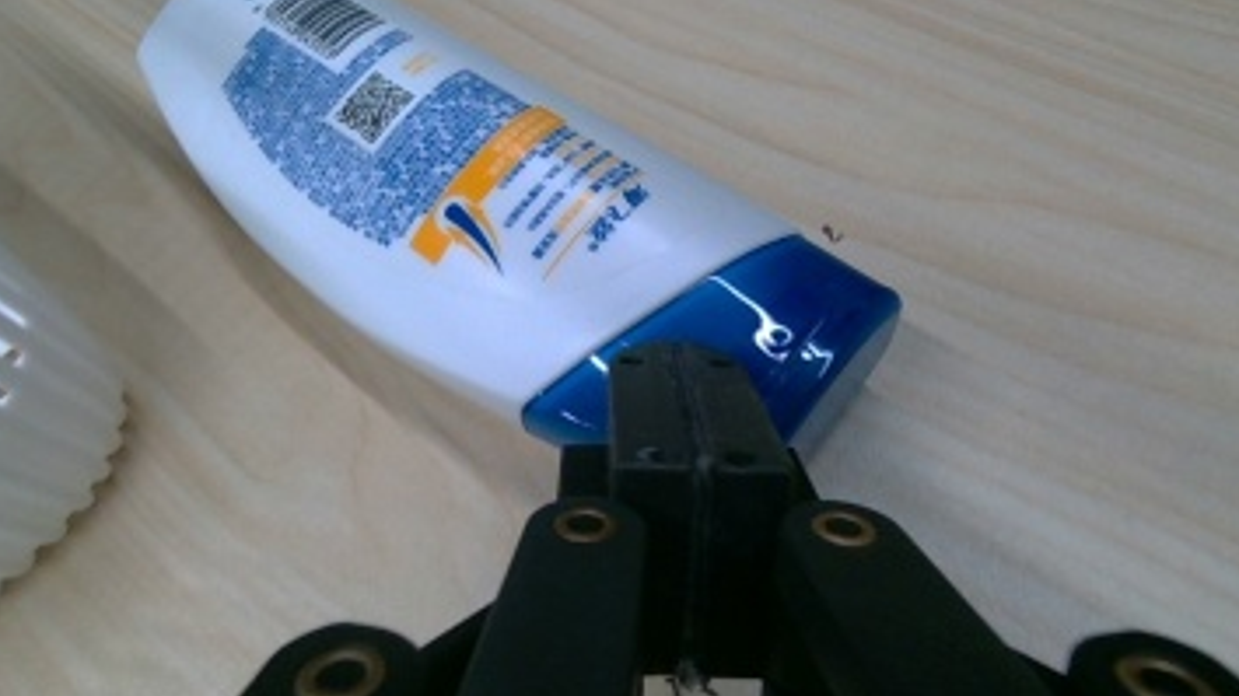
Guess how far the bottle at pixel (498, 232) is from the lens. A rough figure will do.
From the lens, the bottle at pixel (498, 232) is about 13cm away.
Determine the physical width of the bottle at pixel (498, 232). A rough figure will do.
The estimated width of the bottle at pixel (498, 232) is 6cm.
